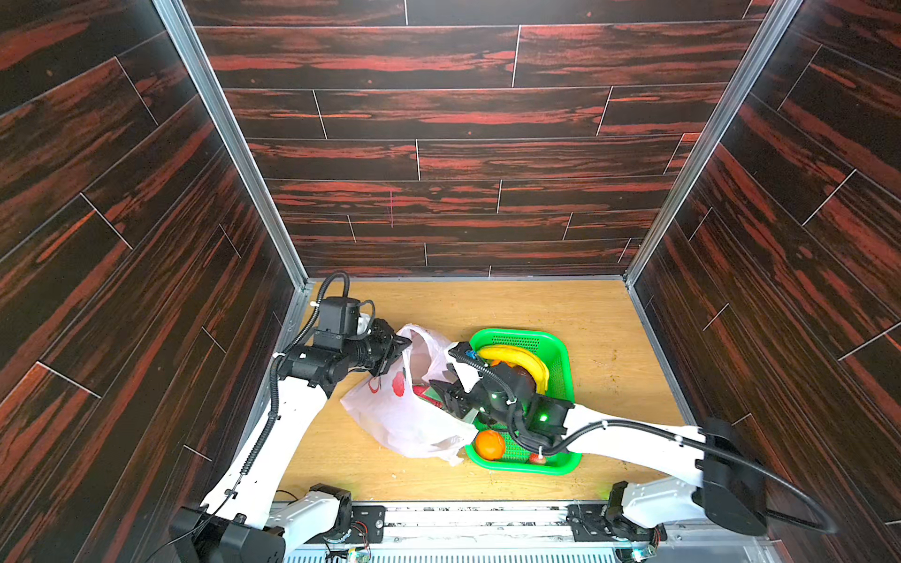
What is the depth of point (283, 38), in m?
0.710
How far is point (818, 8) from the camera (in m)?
0.652
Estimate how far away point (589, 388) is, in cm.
96.0
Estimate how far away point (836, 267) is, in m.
0.587
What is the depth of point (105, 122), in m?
0.560
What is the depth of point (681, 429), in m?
0.461
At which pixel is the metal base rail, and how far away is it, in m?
(422, 532), 0.754 m
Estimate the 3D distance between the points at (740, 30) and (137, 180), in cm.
121.1
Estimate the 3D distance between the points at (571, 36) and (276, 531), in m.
1.008
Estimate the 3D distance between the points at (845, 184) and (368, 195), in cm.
98.7
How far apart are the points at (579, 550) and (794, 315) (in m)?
0.634
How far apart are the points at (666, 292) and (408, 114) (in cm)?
89.8
